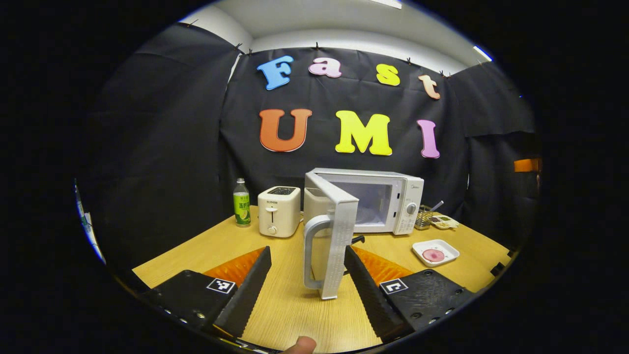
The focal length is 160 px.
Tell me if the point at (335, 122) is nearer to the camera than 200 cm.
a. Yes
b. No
a
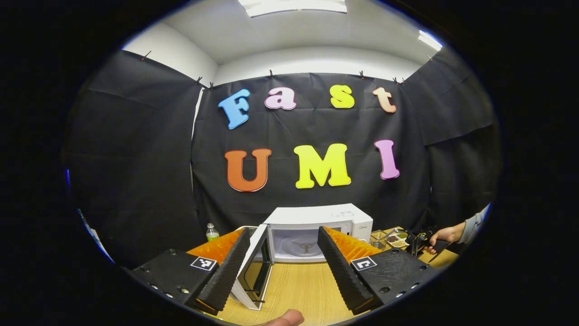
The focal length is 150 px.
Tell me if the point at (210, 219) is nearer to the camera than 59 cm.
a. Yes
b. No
b
